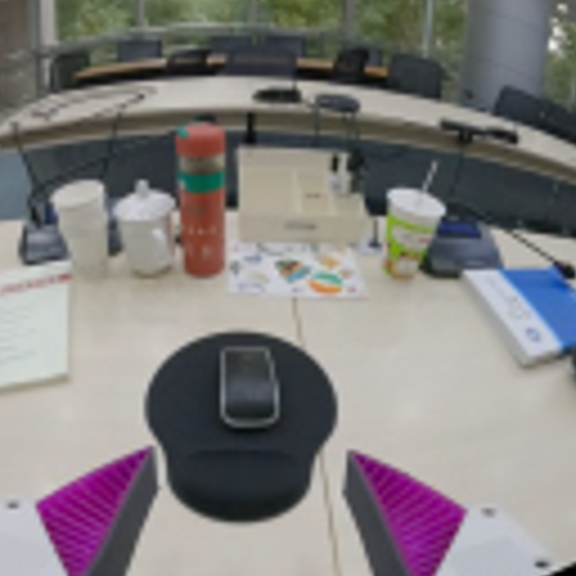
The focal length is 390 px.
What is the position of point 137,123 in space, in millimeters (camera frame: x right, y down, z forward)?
(-644, -734, 1536)

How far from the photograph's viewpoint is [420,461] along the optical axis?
383 mm

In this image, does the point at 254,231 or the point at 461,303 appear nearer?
the point at 461,303

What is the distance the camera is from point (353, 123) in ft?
5.295

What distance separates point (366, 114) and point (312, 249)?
47.61 inches

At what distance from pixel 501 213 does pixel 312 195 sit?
6.852 feet

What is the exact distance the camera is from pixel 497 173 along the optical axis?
2.059 meters

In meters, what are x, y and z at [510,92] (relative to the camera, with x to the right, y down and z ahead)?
(2.107, -1.830, 2.867)

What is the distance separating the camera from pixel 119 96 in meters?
1.758

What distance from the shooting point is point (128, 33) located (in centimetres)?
387.0

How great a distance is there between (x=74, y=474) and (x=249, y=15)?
5.224 meters

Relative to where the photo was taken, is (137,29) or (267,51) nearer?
(267,51)

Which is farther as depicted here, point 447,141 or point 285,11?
point 285,11

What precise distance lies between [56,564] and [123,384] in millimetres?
388

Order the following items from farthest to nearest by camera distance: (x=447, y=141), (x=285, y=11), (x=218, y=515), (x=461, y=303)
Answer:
(x=285, y=11) > (x=447, y=141) > (x=461, y=303) > (x=218, y=515)

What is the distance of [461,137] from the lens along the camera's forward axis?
1.669 meters

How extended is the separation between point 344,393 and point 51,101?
2357 mm

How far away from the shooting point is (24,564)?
0.058 meters

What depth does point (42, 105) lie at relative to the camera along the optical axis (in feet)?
5.684

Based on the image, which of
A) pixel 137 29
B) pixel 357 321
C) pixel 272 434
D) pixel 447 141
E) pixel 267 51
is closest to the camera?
pixel 272 434

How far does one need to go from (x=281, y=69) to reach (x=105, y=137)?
1.347 m

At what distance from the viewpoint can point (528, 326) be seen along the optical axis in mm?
542

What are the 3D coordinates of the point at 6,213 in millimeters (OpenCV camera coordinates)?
(-1885, -539, 2139)
